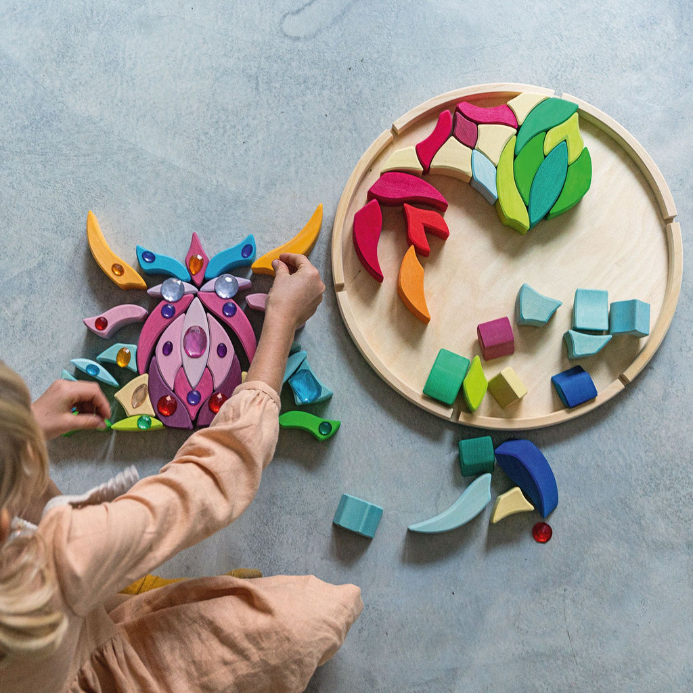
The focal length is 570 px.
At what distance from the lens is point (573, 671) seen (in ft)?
2.89

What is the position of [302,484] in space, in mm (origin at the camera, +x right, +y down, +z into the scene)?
(-70, 220, 897)

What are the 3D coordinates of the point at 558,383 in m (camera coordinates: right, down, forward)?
(0.33, 0.06, 0.88)

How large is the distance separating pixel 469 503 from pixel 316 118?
26.5 inches

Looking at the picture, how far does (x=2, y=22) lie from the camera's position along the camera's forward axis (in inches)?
38.4

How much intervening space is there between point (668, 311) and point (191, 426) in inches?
30.4

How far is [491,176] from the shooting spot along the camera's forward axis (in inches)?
34.9

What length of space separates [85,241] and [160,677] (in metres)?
0.67

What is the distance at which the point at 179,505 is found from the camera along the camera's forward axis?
62 cm

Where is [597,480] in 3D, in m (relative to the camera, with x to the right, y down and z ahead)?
(0.40, 0.21, 0.91)

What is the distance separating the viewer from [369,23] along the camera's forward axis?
3.16 ft

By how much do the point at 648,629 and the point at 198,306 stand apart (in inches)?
34.3

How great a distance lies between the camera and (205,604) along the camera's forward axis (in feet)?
2.32

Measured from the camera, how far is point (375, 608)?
882mm

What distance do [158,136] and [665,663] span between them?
1.18m

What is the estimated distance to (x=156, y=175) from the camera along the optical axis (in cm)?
94

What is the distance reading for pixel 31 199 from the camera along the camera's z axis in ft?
3.10

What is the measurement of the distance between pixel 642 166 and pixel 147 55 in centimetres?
84
